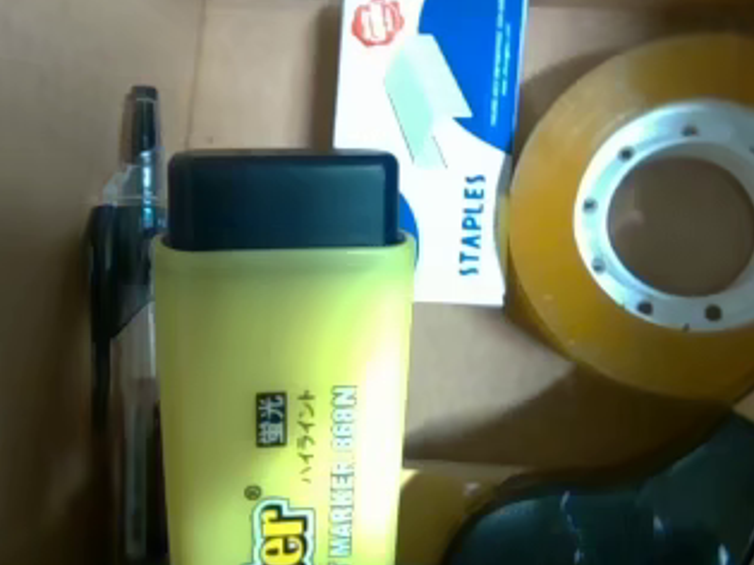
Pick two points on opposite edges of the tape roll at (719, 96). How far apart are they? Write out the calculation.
True span ≈ 5.7 cm
Opposite edges: (713, 37), (713, 398)
Span in pixels = 398 − 37 = 361 px
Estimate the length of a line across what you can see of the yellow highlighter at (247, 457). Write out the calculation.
True span ≈ 2.3 cm
Opposite edges: (166, 457), (398, 457)
Span in pixels = 398 − 166 = 232 px
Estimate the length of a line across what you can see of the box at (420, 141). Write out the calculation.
True span ≈ 2.9 cm
Opposite edges: (335, 135), (512, 148)
Span in pixels = √((512 − 335)² + (148 − 135)²) = 177 px
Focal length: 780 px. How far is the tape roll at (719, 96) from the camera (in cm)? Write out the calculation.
Distance from the camera = focal length × true span / span in pixels = 780 × 5.7 / 361 = 12.3 cm
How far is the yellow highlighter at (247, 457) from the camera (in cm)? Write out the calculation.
Distance from the camera = focal length × true span / span in pixels = 780 × 2.3 / 232 = 7.7 cm
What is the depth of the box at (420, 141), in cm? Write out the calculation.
Distance from the camera = focal length × true span / span in pixels = 780 × 2.9 / 177 = 12.8 cm
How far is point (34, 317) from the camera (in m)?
0.116
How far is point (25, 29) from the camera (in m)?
0.107
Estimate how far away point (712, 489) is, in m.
0.110
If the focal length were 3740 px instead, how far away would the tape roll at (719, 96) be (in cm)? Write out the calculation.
Distance from the camera = focal length × true span / span in pixels = 3740 × 5.7 / 361 = 59.1 cm
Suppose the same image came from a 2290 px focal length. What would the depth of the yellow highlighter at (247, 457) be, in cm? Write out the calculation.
Distance from the camera = focal length × true span / span in pixels = 2290 × 2.3 / 232 = 22.7 cm
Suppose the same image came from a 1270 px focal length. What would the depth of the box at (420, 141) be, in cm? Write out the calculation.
Distance from the camera = focal length × true span / span in pixels = 1270 × 2.9 / 177 = 20.8 cm
